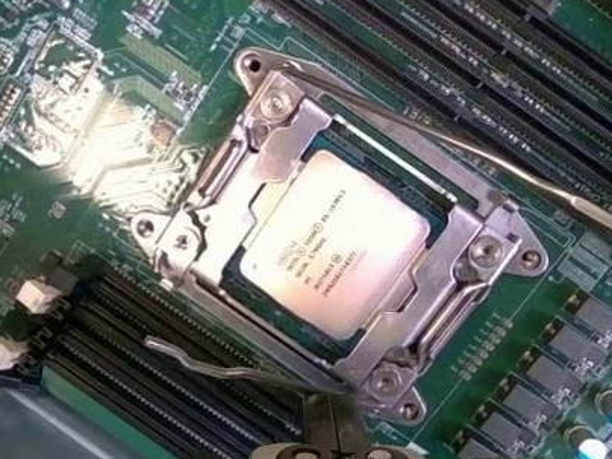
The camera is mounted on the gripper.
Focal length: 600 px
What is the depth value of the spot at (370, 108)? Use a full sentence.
The spot at (370, 108) has a depth from the camera of 14.7 cm.
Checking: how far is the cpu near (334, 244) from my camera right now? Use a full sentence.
The scene depth at the cpu near (334, 244) is 16.2 cm.
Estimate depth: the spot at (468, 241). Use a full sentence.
The range from the camera to the spot at (468, 241) is 16.0 cm.
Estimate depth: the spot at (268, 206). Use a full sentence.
From where the picture was taken, the spot at (268, 206) is about 16.2 cm away.
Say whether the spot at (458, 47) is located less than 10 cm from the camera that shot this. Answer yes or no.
no
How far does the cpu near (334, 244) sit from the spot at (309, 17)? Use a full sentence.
In the real scene, the spot at (309, 17) and the cpu near (334, 244) are separated by 6.1 cm, point to point.
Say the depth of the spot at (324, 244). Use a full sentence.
The distance between the lens and the spot at (324, 244) is 16.2 cm.
